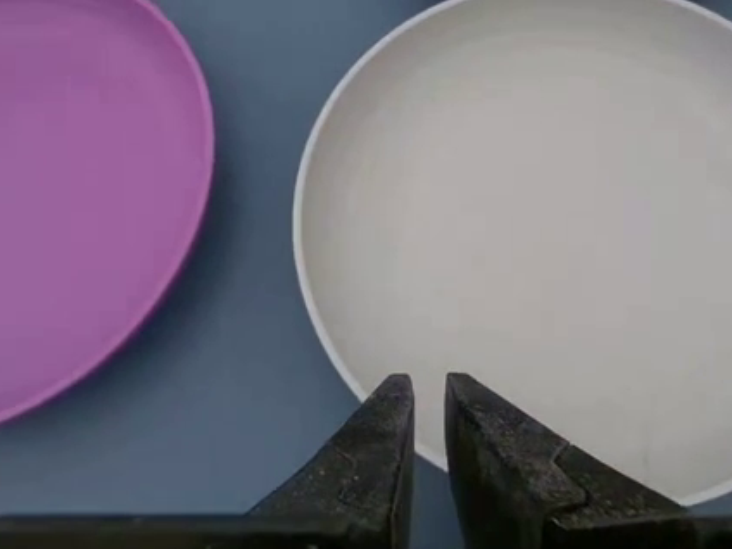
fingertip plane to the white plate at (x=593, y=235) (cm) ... 10.7
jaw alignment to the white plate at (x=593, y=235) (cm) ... 6.9 right, 1.0 up
